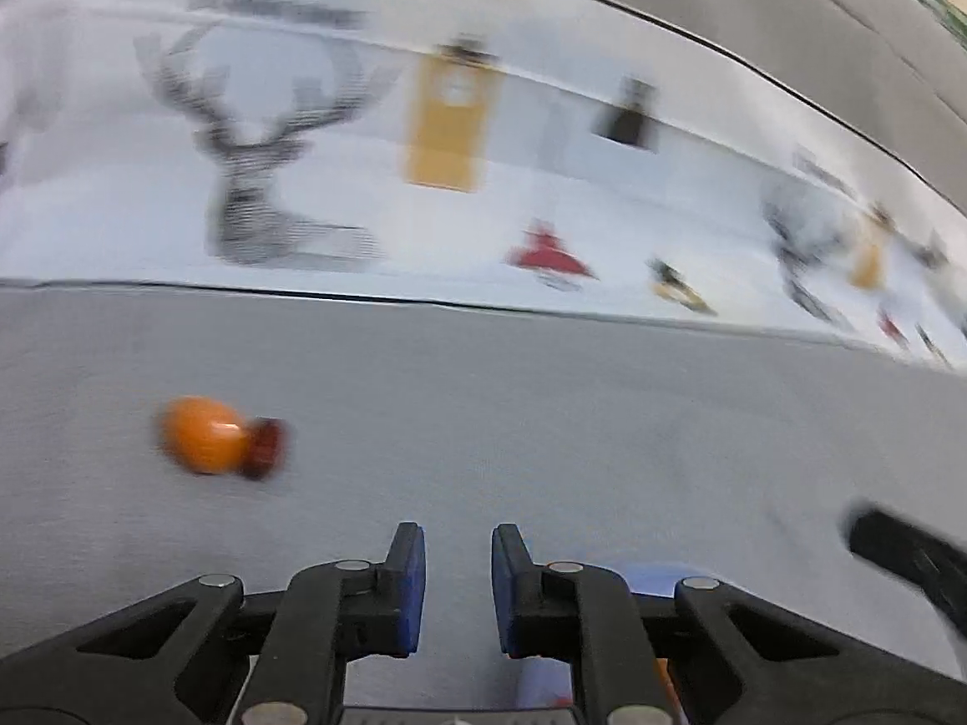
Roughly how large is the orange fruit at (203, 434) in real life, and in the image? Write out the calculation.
Real size ~ 3.6 cm
Opposite edges: (203, 397), (203, 473)
Size in the image = 473 - 397 = 76 px
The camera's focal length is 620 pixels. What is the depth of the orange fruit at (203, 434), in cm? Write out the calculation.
Distance from the camera = focal length * real size / size in the image = 620 * 3.6 / 76 = 29.4 cm
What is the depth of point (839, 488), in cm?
45.0
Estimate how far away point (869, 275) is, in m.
0.714
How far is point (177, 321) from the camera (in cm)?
34.2
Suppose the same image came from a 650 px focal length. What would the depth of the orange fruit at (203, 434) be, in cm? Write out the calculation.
Distance from the camera = focal length * real size / size in the image = 650 * 3.6 / 76 = 30.8 cm
